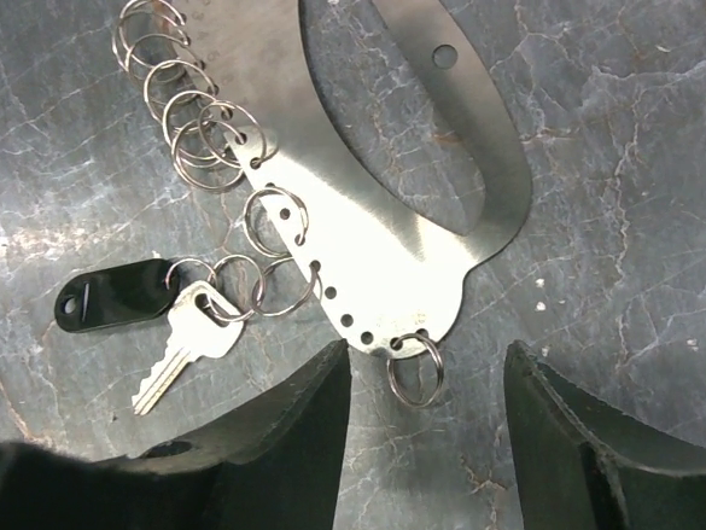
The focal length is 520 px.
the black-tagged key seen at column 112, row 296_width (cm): 2.0
